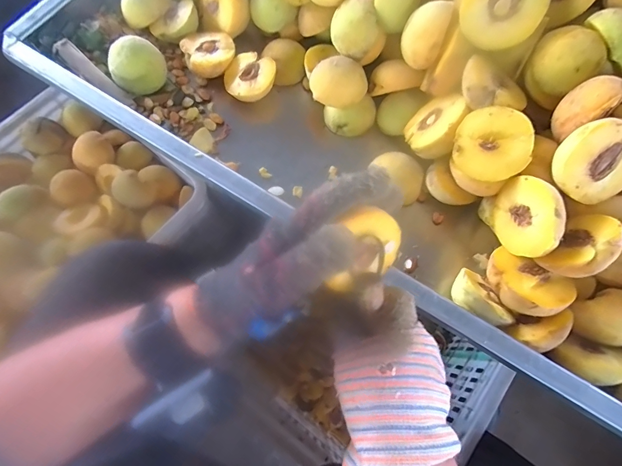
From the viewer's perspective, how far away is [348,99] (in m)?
0.41

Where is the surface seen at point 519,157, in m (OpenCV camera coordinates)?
(0.188, -0.069, 0.325)

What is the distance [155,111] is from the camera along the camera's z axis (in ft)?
1.43

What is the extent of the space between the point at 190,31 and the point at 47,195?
0.38 metres

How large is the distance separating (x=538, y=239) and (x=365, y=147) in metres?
0.22

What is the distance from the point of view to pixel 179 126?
0.44 m

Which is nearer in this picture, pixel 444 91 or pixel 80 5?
pixel 444 91

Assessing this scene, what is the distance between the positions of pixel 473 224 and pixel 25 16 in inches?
23.63

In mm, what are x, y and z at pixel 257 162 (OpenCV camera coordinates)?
(-64, -85, 432)

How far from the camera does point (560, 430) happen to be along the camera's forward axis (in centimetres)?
71.2

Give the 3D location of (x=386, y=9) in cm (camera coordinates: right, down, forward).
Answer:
(8.0, -23.8, 38.2)

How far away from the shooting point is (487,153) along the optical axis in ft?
1.10

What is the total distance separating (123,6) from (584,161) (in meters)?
0.55

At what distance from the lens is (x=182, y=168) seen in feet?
1.87

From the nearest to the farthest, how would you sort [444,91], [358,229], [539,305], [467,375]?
[358,229], [539,305], [444,91], [467,375]

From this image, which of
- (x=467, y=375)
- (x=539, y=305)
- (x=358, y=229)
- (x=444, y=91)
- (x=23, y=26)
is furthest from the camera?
(x=467, y=375)

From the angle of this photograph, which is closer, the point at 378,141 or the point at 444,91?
the point at 444,91

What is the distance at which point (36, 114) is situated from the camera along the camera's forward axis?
0.64m

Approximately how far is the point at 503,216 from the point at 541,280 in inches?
2.67

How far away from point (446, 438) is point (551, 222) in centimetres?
19.3

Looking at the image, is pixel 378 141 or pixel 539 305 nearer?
pixel 539 305

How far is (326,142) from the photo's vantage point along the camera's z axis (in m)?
0.45

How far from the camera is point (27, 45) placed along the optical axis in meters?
0.42
